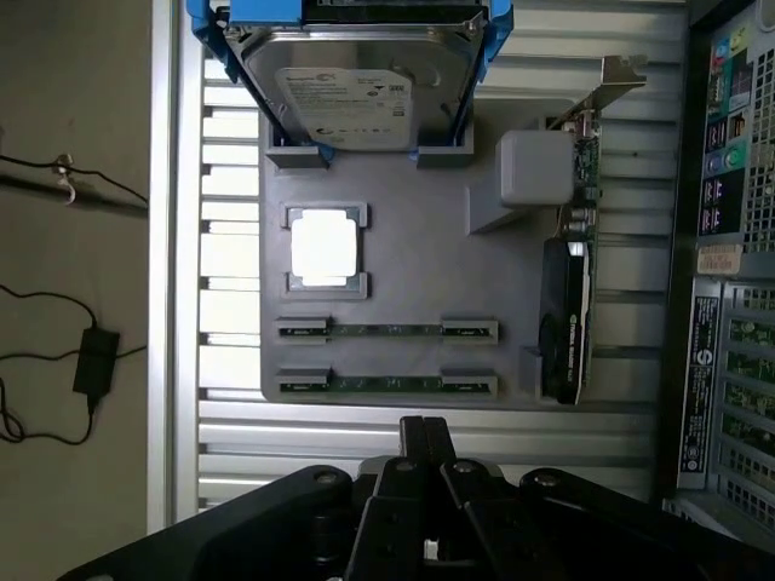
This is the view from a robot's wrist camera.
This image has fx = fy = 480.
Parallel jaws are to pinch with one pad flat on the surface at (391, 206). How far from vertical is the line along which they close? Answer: roughly 0°
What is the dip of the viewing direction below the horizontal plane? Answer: roughly 88°
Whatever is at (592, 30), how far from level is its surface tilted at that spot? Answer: roughly 0°
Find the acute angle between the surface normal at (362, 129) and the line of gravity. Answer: roughly 89°
